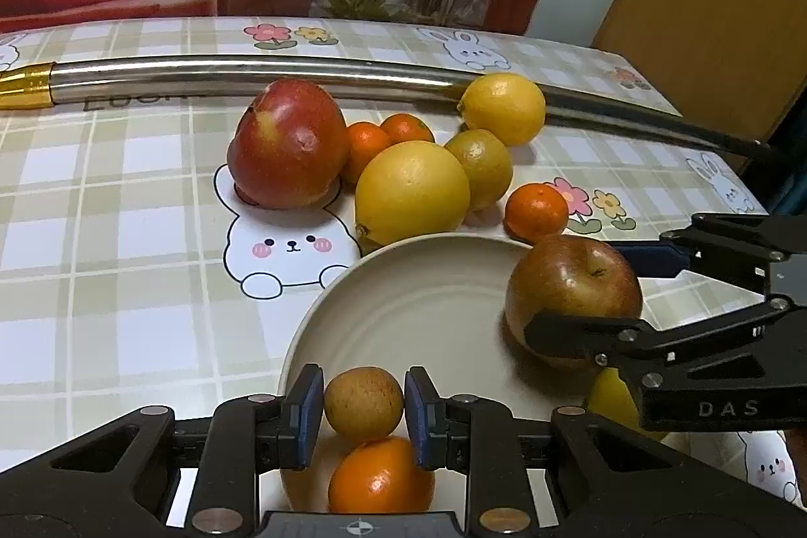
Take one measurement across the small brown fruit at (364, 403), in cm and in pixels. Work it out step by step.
True size ≈ 2.4 cm
Edges: (355, 367), (373, 440)
Apparent size = √((373 − 355)² + (440 − 367)²) = 75 px
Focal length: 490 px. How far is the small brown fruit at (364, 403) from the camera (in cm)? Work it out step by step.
Depth = focal length × true size / apparent size = 490 × 2.4 / 75 = 15.7 cm
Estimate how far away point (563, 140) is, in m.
0.378
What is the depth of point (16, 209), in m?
0.217
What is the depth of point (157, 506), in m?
0.074
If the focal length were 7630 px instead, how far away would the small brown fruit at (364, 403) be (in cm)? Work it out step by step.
Depth = focal length × true size / apparent size = 7630 × 2.4 / 75 = 244.2 cm
